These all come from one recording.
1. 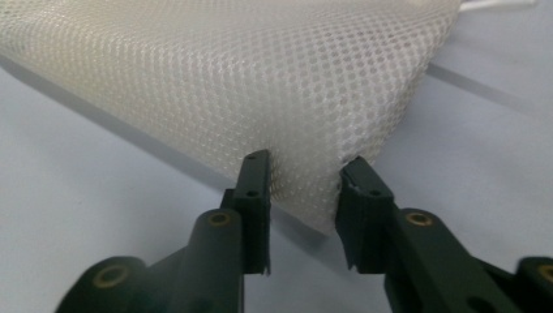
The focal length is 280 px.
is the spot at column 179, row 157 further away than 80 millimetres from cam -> Yes.
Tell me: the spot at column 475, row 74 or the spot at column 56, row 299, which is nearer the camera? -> The spot at column 56, row 299.
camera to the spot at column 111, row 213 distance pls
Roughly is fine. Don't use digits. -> One hundred twenty-seven millimetres.
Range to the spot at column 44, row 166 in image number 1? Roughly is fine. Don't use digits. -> One hundred thirty-eight millimetres.
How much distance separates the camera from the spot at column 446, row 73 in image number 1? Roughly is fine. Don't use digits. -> One hundred sixty-three millimetres.
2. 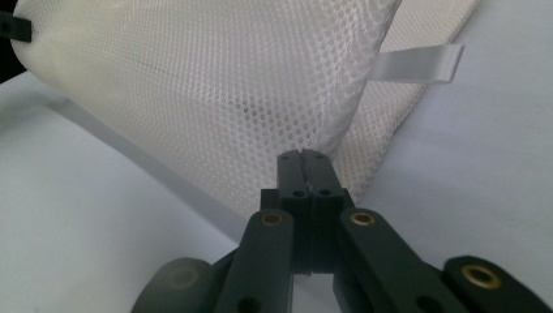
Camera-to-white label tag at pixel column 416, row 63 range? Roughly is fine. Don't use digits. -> One hundred twelve millimetres.
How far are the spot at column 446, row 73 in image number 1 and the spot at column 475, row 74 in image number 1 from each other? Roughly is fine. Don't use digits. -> Sixteen millimetres.
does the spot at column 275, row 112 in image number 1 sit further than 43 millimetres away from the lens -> Yes.
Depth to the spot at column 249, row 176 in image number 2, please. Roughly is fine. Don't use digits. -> One hundred forty-four millimetres.
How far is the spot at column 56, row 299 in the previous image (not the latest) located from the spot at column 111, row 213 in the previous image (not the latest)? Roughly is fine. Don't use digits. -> Thirty-seven millimetres.
